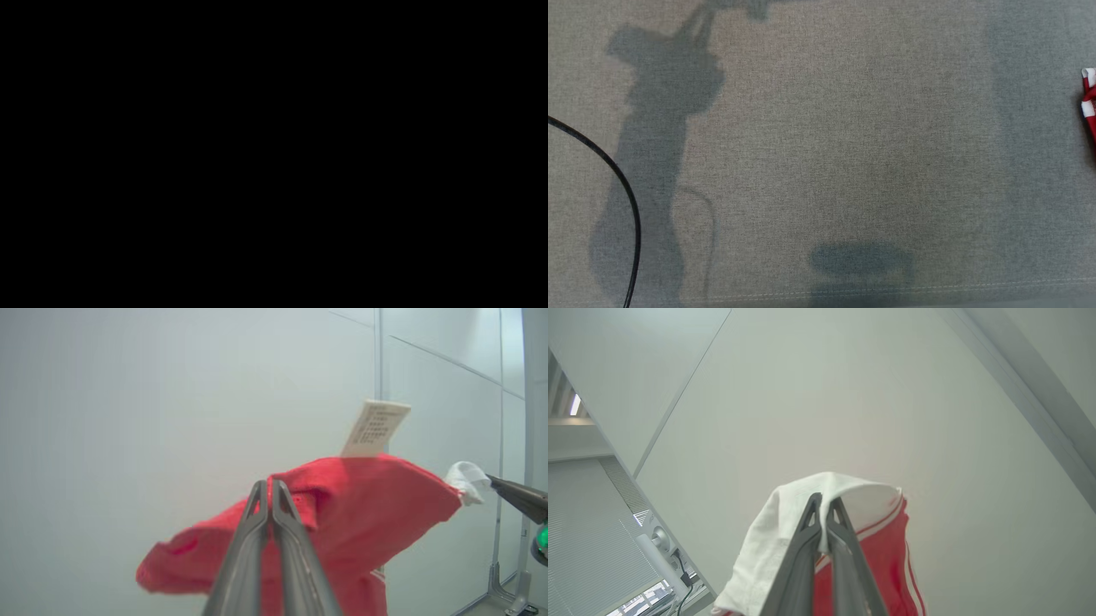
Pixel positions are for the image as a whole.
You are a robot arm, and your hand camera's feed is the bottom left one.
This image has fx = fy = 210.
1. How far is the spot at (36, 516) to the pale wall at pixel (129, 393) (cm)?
21.7
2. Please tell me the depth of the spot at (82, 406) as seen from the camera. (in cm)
28.7
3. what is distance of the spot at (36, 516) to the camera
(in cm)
28.1
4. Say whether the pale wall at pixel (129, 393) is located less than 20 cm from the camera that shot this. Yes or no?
No.
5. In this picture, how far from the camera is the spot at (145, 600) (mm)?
368
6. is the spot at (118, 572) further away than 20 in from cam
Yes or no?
No.
